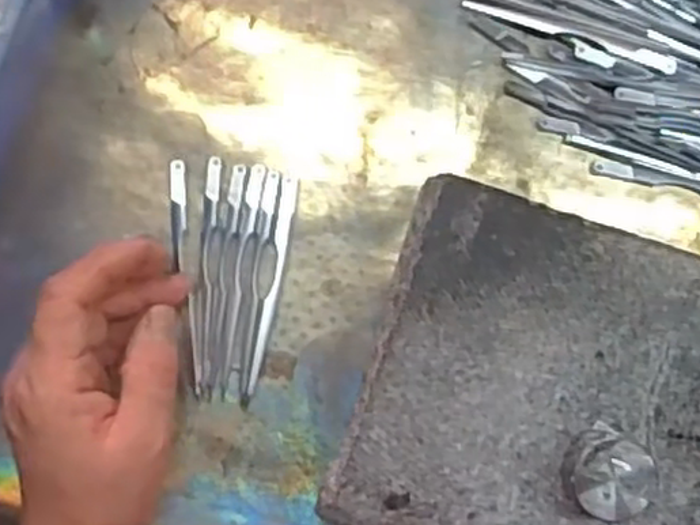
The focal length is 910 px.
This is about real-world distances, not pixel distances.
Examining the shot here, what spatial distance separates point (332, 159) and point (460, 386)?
129mm

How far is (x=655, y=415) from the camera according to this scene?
0.37m

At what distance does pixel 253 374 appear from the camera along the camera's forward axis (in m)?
0.44

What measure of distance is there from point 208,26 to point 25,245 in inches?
5.17

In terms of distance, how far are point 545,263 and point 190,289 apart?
16.6 centimetres

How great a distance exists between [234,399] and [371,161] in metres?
0.13

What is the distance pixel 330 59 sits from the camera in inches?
17.48

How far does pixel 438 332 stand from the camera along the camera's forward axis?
1.239 feet

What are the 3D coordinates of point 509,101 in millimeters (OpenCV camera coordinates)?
(78, -77, 439)

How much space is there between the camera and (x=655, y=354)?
375 millimetres

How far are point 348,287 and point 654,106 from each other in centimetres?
16.7

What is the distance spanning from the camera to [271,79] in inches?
17.47

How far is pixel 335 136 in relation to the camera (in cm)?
44.1

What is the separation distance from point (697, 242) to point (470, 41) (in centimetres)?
14.7

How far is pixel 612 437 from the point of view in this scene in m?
0.35

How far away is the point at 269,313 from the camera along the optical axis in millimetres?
438

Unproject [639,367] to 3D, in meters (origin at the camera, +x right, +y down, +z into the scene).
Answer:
(0.124, 0.045, 0.375)

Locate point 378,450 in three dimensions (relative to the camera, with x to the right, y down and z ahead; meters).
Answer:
(0.013, 0.079, 0.376)
